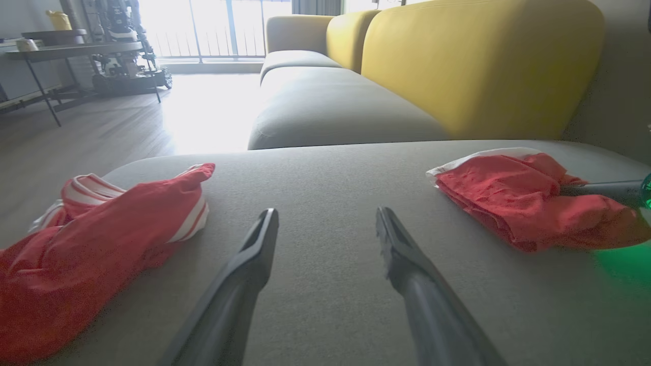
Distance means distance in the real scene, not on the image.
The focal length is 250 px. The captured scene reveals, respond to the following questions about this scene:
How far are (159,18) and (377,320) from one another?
4.423 metres

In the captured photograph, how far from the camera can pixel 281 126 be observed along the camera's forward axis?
2.157ft

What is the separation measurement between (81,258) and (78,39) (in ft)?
10.217

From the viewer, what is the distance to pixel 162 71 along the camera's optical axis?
2.494 m

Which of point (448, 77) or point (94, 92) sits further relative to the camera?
point (94, 92)

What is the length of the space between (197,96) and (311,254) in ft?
8.651

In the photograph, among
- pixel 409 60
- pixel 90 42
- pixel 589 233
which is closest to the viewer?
pixel 589 233

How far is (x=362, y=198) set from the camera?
1.032ft

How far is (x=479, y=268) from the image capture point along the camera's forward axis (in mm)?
232

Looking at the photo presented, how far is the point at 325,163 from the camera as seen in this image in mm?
400

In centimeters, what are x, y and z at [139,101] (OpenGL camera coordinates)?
(-165.5, 81.6, -215.3)

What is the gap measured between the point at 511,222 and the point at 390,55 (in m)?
1.153

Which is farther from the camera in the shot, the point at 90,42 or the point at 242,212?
the point at 90,42

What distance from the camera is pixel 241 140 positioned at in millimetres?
1508

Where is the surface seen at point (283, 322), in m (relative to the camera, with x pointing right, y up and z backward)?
(-0.033, -0.100, -0.191)

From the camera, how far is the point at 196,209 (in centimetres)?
25.1

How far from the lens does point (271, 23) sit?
99.30 inches

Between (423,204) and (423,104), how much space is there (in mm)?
726

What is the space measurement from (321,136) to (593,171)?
0.546 metres

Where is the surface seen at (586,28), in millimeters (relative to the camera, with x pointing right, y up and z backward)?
(632, 402, -555)

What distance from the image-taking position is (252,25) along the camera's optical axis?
11.146ft

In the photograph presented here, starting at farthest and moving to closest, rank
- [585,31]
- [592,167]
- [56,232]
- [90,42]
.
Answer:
[90,42] > [585,31] > [592,167] > [56,232]

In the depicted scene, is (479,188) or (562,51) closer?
(479,188)
